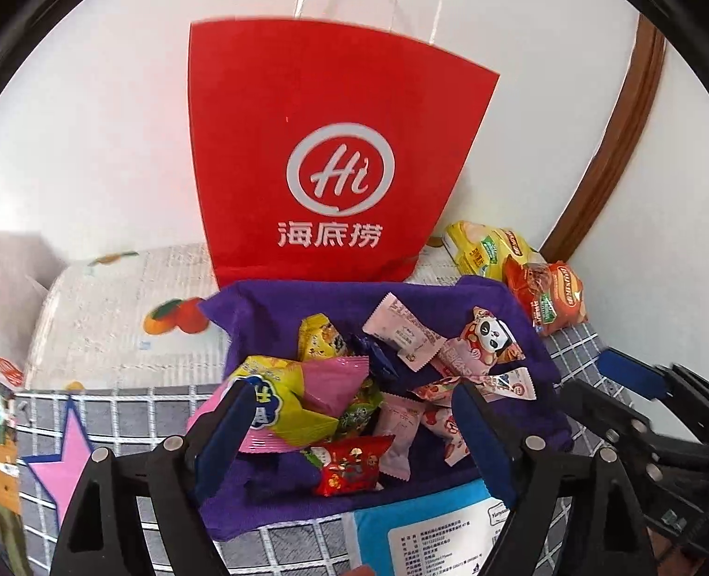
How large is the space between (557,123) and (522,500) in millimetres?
542

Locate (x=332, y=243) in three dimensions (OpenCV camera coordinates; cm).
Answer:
(-2.1, -4.2, 26.7)

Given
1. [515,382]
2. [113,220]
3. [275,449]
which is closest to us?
[275,449]

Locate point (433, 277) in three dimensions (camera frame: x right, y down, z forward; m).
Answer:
(0.110, -0.015, 0.392)

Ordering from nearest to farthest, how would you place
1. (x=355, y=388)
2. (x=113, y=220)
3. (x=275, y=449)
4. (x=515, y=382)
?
(x=275, y=449), (x=355, y=388), (x=515, y=382), (x=113, y=220)

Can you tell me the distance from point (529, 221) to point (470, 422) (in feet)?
1.887

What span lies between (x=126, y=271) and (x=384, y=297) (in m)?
0.332

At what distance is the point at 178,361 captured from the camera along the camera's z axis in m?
0.233

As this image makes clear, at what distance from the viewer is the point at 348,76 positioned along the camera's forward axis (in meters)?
0.150

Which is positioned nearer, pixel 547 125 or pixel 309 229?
pixel 309 229

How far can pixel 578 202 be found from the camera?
1.572 feet

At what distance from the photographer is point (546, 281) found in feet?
1.117

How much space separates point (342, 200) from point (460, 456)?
239mm

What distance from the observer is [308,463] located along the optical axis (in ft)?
0.634

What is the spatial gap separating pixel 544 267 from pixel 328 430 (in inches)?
14.79

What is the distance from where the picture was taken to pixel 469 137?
20.5 cm

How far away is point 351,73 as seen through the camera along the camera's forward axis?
0.148 meters

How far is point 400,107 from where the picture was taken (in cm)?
17.5

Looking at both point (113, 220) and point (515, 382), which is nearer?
point (515, 382)

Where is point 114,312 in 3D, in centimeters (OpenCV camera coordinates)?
(-27.9, 2.3, 24.5)

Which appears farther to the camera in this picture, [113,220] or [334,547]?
[113,220]

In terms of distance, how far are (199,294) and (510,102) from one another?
0.489 meters

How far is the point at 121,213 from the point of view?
0.269 meters
